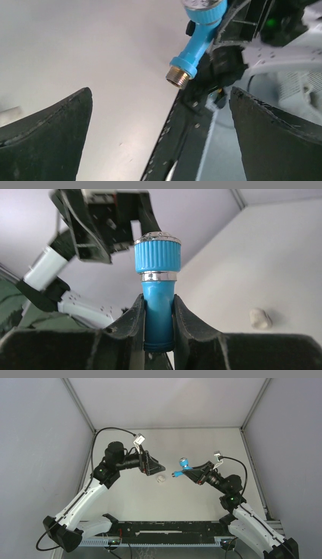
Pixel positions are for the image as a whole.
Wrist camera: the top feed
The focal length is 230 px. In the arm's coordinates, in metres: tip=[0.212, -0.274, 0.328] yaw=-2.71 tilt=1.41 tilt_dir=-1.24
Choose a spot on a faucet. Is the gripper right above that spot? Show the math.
Faucet: at (201, 36)
Spot straight below the gripper: (60, 151)
Error right in the picture ≈ 0.053 m
Error up in the picture ≈ 0.071 m
Picture right, in the arm's axes = (cos(yaw), sin(yaw)) = (cos(-2.71), sin(-2.71)) = (-0.908, -0.418)
Picture up, in the arm's axes = (-sin(yaw), cos(yaw)) = (0.418, -0.908)
Move = error right · picture right + error up · picture up = 0.053 · (-0.908, -0.418) + 0.071 · (0.418, -0.908) = (-0.018, -0.087) m
Target = tip + move = (0.212, -0.274) + (-0.018, -0.087) = (0.194, -0.361) m
Length of the move = √((-0.018)² + (-0.087)²) = 0.089 m
Lined up (within 0.02 m)? 0.089 ≥ 0.02, so no
